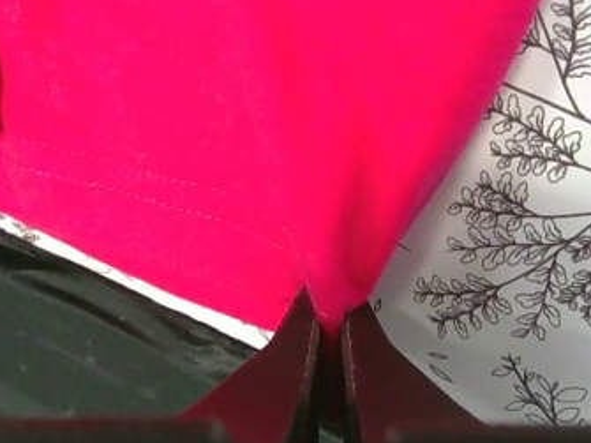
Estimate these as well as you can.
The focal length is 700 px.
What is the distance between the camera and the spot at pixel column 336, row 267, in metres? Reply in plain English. The depth is 0.13 m.
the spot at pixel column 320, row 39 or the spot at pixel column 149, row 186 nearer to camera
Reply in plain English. I'd say the spot at pixel column 320, row 39.
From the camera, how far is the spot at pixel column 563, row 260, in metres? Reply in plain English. Looks like 0.13 m.
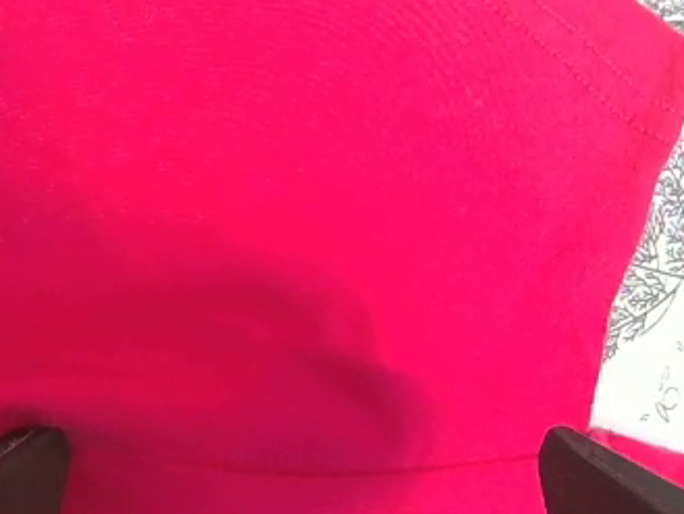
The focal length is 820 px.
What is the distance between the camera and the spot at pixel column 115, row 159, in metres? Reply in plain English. The depth is 0.14 m.
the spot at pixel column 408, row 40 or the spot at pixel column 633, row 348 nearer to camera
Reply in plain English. I'd say the spot at pixel column 408, row 40.
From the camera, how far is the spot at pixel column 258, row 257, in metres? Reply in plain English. Looks like 0.16 m.
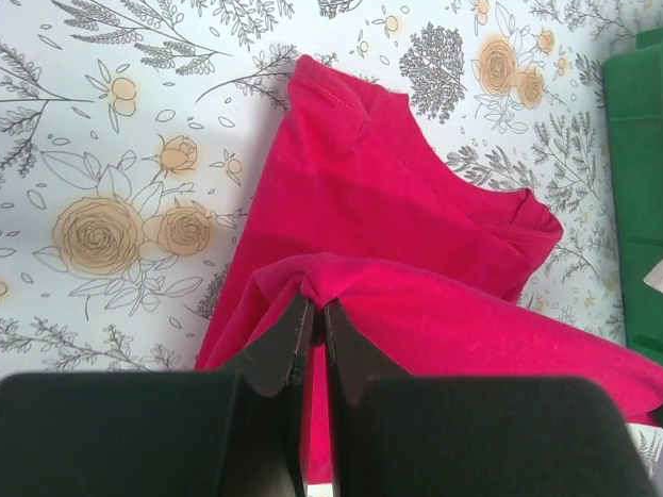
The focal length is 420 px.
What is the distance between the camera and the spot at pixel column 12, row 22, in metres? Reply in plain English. The depth is 0.17 m.
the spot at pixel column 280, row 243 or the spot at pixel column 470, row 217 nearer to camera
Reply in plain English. I'd say the spot at pixel column 280, row 243.
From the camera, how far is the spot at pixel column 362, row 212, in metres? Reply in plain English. Looks like 0.26 m.
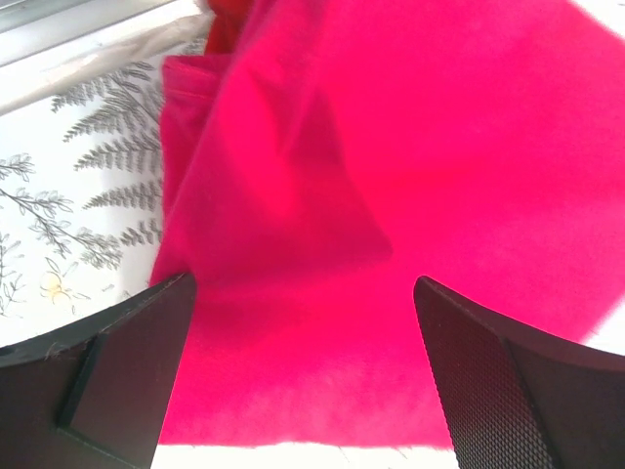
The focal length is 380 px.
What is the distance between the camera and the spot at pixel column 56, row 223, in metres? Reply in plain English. The depth is 0.18 m.
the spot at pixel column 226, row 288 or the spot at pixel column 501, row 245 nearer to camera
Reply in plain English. I'd say the spot at pixel column 226, row 288.
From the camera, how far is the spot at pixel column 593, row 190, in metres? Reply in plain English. Looks like 0.20 m.
